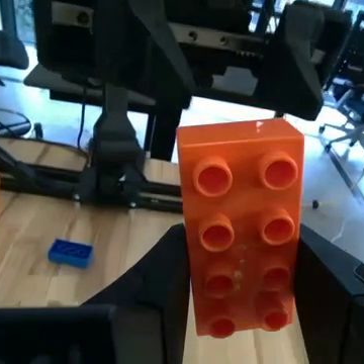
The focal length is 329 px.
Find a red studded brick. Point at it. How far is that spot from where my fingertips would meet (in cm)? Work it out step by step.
Where the fingertips would meet: pixel (237, 239), depth ≈ 10.9 cm
Red studded brick: pixel (241, 235), depth ≈ 9.0 cm
Ahead = object depth - fingertip depth = 9.0 - 10.9 = -1.9 cm
Right of the fingertips ≈ 0.0 cm
Down from the fingertips ≈ -0.4 cm
Straight-line distance = √(ahead² + right² + down²) = √((-1.9)² + 0.0² + (-0.4)²) = 1.9 cm
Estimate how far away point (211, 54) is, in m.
0.199
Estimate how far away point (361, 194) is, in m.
2.703
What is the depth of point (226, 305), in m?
0.100
